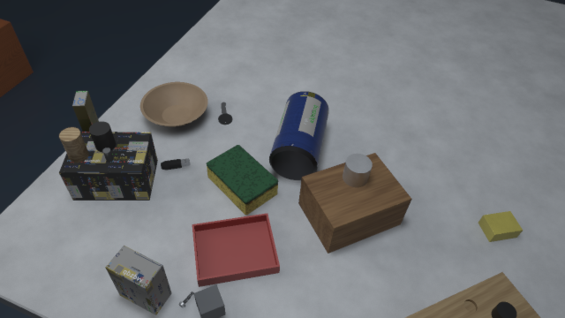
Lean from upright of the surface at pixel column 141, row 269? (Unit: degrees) approximately 90°
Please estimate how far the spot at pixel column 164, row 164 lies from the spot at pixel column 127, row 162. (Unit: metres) approximately 0.067 metres
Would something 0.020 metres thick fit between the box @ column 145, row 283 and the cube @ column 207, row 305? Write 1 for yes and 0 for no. 1
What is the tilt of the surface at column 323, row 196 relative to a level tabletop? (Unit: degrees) approximately 0°
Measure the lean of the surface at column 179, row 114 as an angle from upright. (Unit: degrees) approximately 90°
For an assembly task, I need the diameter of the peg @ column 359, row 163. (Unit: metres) approximately 0.032 metres
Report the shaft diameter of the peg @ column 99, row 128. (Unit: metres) approximately 0.025 metres
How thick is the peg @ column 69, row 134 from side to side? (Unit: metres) approximately 0.023 metres
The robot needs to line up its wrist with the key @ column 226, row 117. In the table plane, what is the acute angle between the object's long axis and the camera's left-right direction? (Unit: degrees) approximately 90°
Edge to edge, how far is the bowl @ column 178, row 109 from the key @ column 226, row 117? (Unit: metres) approximately 0.026 metres
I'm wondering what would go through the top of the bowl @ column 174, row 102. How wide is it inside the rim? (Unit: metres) approximately 0.093 metres
